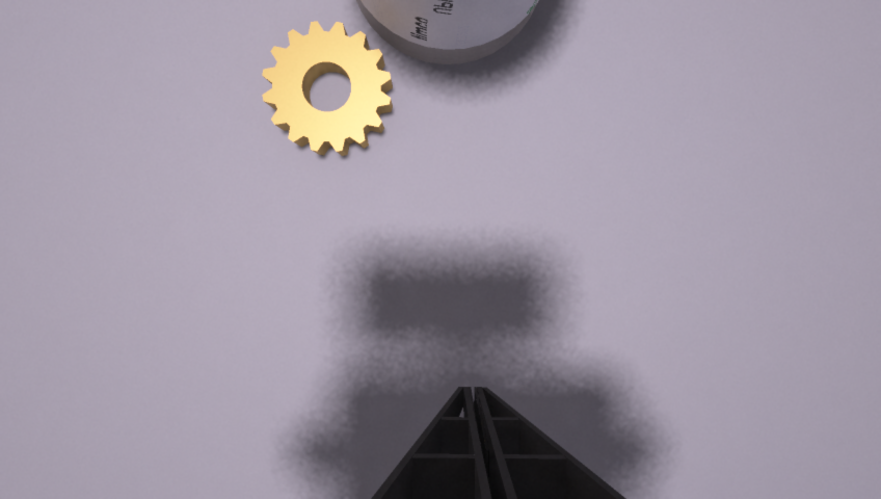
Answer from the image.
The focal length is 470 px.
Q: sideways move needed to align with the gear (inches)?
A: left: 2.0
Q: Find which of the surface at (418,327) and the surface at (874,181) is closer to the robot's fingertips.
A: surface at (418,327)
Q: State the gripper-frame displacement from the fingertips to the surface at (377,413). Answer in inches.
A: left: 1.3 / down: 0.8 / forward: 1.4
